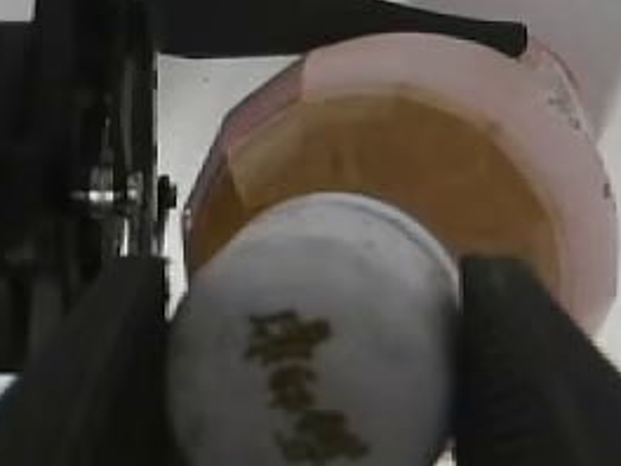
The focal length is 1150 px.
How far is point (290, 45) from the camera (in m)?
0.206
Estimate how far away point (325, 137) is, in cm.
14.9
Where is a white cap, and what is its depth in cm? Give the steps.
Location: (314, 363)
Opposite edges: (170, 354), (452, 369)
Apparent size = sqrt((452 - 170)^2 + (369 - 354)^2) = 282 px
Real size ≈ 2.6 cm
Distance = focal length * real size / apparent size = 1150 * 2.6 / 282 = 10.6 cm
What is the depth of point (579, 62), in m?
0.313
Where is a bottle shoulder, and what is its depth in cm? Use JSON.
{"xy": [511, 161], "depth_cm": 14.8}
